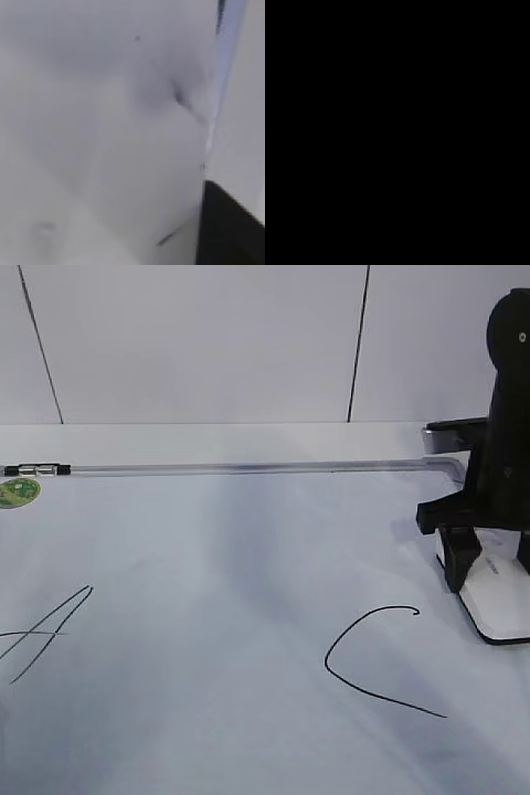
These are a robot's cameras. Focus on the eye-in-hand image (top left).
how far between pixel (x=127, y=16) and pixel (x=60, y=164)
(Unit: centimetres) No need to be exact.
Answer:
3 cm
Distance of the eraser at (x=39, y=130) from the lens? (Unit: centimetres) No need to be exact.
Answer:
10 cm
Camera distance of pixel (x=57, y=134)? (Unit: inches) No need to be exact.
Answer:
4 in
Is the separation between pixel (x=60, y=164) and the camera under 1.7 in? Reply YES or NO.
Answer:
NO
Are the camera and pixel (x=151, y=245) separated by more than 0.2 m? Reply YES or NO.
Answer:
NO
